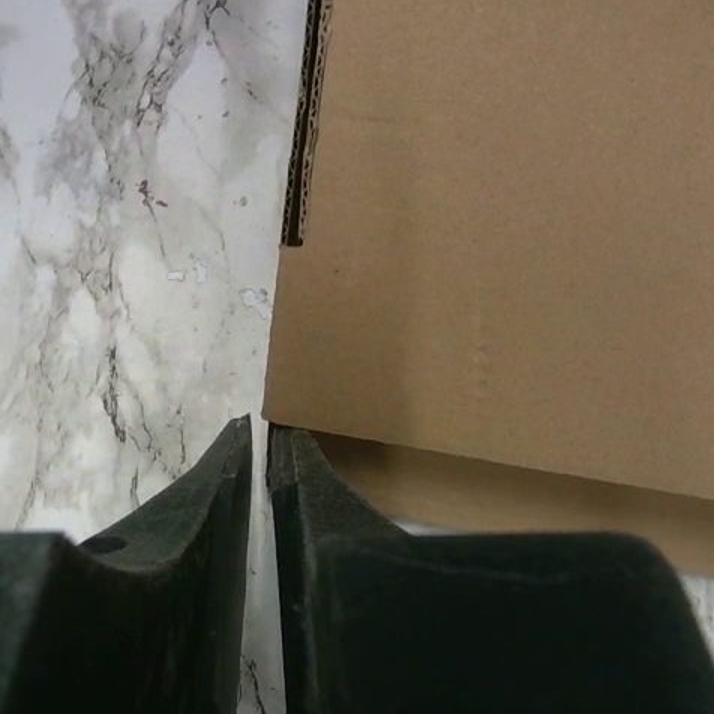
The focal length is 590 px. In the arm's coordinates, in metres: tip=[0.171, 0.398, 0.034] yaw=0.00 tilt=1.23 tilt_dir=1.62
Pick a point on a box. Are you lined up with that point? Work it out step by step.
Box: pixel (519, 324)
Spot straight below the gripper: (263, 429)
Offset right in the image ≈ 0.061 m
Offset up in the image ≈ 0.018 m
Image right, in the arm's axes = (cos(yaw), sin(yaw)) = (cos(0.00), sin(0.00)) = (1.000, 0.000)
Image up, in the arm's axes = (-sin(yaw), cos(yaw)) = (0.000, 1.000)
Move = offset right × image right + offset up × image up = 0.061 × (1.000, 0.000) + 0.018 × (0.000, 1.000) = (0.061, 0.018) m
Target = tip + move = (0.171, 0.398) + (0.061, 0.018) = (0.232, 0.416) m
Length of the move = √(0.061² + 0.018²) = 0.064 m
Lined up (within 0.02 m)? 0.064 ≥ 0.02, so no
